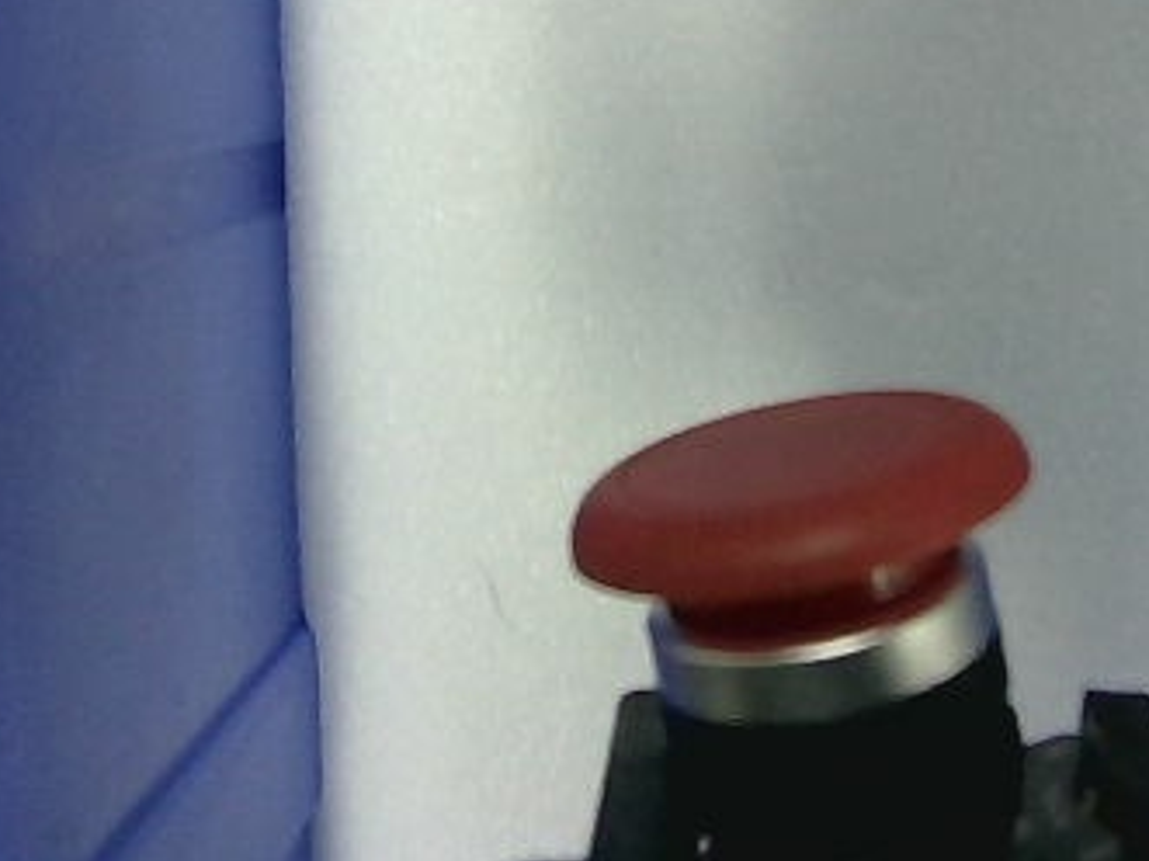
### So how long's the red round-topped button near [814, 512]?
4.4 cm

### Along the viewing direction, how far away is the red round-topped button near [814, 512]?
14.6 cm

